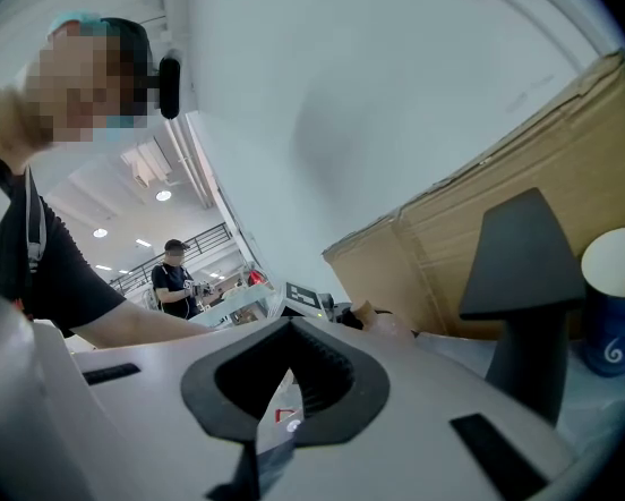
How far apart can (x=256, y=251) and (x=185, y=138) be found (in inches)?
162.50

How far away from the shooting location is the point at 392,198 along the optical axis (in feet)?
0.826

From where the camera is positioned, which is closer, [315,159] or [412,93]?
[412,93]

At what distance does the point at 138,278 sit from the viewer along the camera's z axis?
4410 millimetres

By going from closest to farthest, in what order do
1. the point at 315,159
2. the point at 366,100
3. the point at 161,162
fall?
the point at 366,100 → the point at 315,159 → the point at 161,162

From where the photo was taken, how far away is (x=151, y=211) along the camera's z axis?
4.334m

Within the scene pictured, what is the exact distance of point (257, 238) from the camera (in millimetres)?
1564

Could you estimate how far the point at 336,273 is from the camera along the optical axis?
19.94 inches

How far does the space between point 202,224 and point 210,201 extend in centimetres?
98.5

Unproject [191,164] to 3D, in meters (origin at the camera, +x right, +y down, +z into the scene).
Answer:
(-3.649, -2.581, 4.088)

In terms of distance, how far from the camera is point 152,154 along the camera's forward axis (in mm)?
3158

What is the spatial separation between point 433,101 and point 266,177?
0.618 meters

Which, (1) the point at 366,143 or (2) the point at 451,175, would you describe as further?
(1) the point at 366,143

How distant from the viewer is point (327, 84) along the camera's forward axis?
0.215 metres

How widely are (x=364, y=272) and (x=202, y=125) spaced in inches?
81.46

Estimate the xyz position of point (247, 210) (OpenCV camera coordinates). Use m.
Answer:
(-0.526, -0.324, 1.295)

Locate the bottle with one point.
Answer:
[385,321]

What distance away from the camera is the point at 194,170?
14.151 feet
